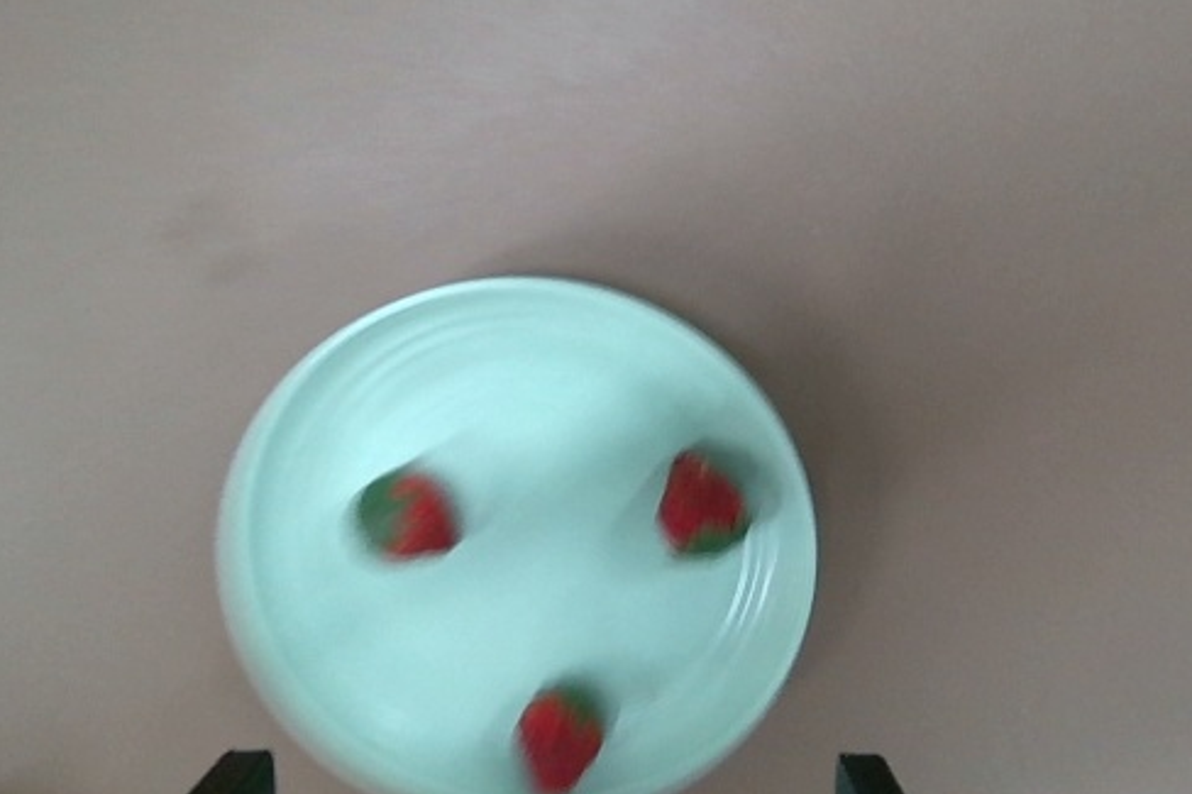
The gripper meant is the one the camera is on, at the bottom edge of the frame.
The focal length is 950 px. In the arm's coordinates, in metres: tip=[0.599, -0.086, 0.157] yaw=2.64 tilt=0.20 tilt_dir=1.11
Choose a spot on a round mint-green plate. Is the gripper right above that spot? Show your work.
Round mint-green plate: pixel (316, 626)
Where the gripper would land: (583, 454)
Gap right in the image ~ -0.097 m
Gap up in the image ~ -0.059 m
Image right, in the arm's axes = (cos(yaw), sin(yaw)) = (cos(2.64), sin(2.64)) = (-0.877, 0.481)
Image up, in the arm's axes = (-sin(yaw), cos(yaw)) = (-0.481, -0.877)
Move = gap right * image right + gap up * image up = -0.097 * (-0.877, 0.481) + (-0.059) * (-0.481, -0.877) = (0.113, 0.005) m
Goal = tip + move = (0.599, -0.086) + (0.113, 0.005) = (0.712, -0.081) m
Distance to move = sqrt(0.113**2 + 0.005**2) = 0.113 m
Lined up (within 0.02 m)? 0.113 >= 0.02, so no
